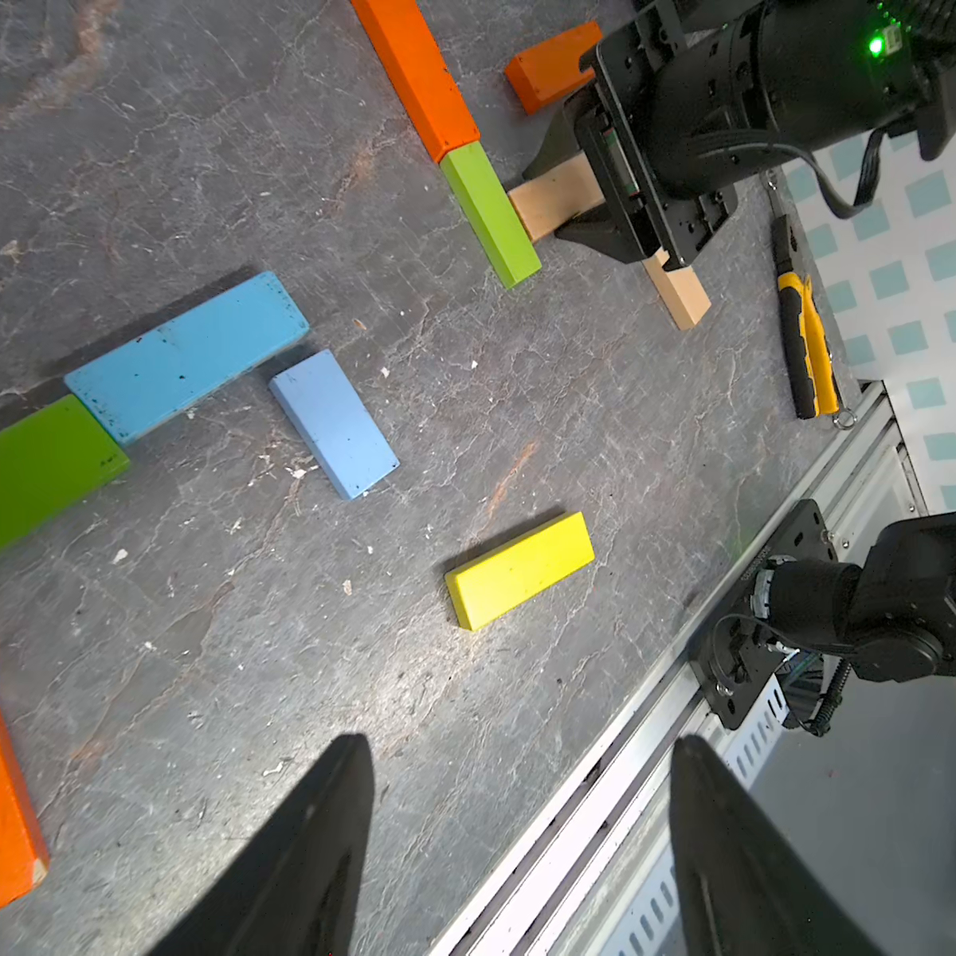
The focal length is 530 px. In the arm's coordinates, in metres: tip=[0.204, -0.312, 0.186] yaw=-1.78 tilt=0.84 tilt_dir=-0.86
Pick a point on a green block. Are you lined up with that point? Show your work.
Green block: pixel (3, 486)
Going straight down, the gripper lands at: (299, 643)
Gap right in the picture ≈ -0.100 m
Gap up in the picture ≈ 0.056 m
Picture right, in the arm's axes = (cos(yaw), sin(yaw)) = (cos(-1.78), sin(-1.78)) = (-0.208, -0.978)
Picture up, in the arm's axes = (-sin(yaw), cos(yaw)) = (0.978, -0.208)
Move = gap right · picture right + gap up · picture up = -0.100 · (-0.208, -0.978) + 0.056 · (0.978, -0.208) = (0.076, 0.086) m
Goal = tip + move = (0.204, -0.312) + (0.076, 0.086) = (0.280, -0.226) m
Length of the move = √(0.076² + 0.086²) = 0.115 m
Lined up (within 0.02 m)? 0.115 ≥ 0.02, so no
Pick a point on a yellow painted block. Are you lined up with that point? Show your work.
Yellow painted block: pixel (550, 552)
Going straight down, the gripper lands at: (299, 643)
Gap right in the picture ≈ 0.127 m
Gap up in the picture ≈ 0.038 m
Picture right, in the arm's axes = (cos(yaw), sin(yaw)) = (cos(-1.78), sin(-1.78)) = (-0.208, -0.978)
Picture up, in the arm's axes = (-sin(yaw), cos(yaw)) = (0.978, -0.208)
Move = gap right · picture right + gap up · picture up = 0.127 · (-0.208, -0.978) + 0.038 · (0.978, -0.208) = (0.011, -0.132) m
Goal = tip + move = (0.204, -0.312) + (0.011, -0.132) = (0.215, -0.444) m
Length of the move = √(0.011² + (-0.132)²) = 0.132 m
Lined up (within 0.02 m)? 0.132 ≥ 0.02, so no
